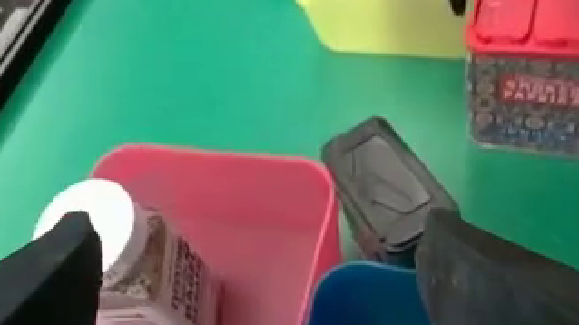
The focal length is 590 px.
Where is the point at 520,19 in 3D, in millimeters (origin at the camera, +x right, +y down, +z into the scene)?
(95, -60, 259)

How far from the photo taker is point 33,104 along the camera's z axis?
0.437 metres

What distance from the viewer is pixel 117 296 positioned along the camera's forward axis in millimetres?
229

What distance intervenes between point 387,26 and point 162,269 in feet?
0.639

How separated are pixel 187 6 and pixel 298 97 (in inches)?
5.49

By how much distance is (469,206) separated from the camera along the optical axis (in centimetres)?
31.2

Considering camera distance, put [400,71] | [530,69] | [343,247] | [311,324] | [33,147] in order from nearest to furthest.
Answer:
[311,324], [530,69], [343,247], [400,71], [33,147]

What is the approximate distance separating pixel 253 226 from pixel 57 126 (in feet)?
0.627

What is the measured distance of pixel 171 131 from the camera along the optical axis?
0.387 metres

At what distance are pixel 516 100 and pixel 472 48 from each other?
39mm

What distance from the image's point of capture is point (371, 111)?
35.7 centimetres

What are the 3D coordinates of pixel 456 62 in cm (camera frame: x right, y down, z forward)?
(9.6, -5.9, 35.9)

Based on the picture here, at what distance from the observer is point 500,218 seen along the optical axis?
30.5cm

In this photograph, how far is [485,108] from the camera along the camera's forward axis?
0.969 feet

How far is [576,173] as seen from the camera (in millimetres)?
307

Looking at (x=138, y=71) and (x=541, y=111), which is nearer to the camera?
(x=541, y=111)

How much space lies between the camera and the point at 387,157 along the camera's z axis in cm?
24.0

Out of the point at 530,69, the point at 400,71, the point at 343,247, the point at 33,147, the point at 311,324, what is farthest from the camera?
the point at 33,147

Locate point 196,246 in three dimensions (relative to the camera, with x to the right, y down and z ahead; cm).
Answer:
(-5.3, 4.7, 32.7)

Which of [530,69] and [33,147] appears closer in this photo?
[530,69]

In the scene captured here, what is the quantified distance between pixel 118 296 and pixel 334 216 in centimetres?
9.7

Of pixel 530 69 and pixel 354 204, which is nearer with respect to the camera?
pixel 354 204

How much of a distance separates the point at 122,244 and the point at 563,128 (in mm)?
209
